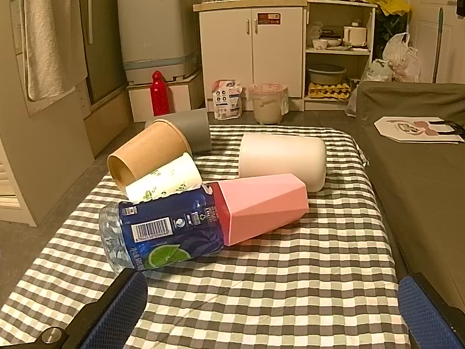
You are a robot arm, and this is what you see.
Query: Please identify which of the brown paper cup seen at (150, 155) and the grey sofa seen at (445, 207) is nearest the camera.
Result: the brown paper cup
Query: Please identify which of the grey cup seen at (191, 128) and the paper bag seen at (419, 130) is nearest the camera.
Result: the grey cup
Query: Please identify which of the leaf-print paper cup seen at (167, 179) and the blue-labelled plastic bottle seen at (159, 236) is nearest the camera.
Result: the blue-labelled plastic bottle
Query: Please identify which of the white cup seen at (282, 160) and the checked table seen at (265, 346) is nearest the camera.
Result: the checked table
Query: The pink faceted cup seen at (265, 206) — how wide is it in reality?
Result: ~0.055 m
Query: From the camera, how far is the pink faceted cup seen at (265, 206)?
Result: ~0.280 m
